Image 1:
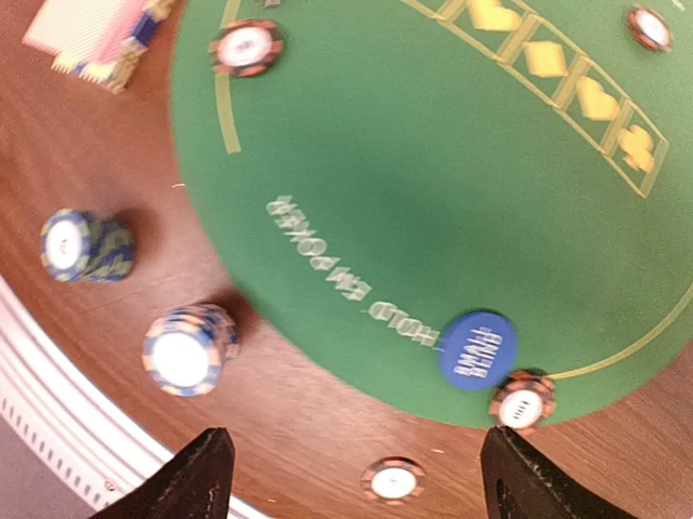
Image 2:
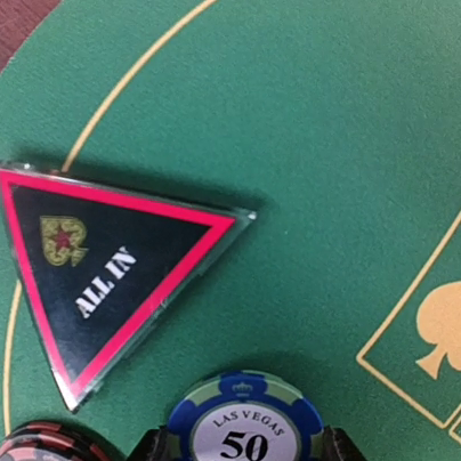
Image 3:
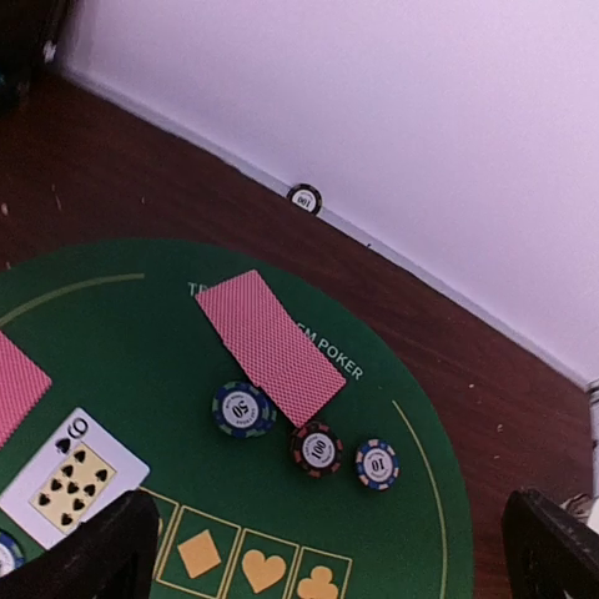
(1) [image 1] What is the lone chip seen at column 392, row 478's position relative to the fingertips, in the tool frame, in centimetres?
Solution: right by 2; down by 13; forward by 7
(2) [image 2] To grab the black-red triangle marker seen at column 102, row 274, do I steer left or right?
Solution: left
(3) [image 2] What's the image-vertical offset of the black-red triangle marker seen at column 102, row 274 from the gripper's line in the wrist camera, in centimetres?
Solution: up by 5
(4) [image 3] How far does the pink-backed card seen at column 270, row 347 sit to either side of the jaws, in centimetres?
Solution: left by 5
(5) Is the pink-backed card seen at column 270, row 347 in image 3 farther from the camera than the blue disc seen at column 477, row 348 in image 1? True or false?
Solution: True.
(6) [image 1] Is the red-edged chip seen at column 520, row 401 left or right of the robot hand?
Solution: right
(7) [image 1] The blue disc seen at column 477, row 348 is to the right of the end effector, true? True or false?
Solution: True.
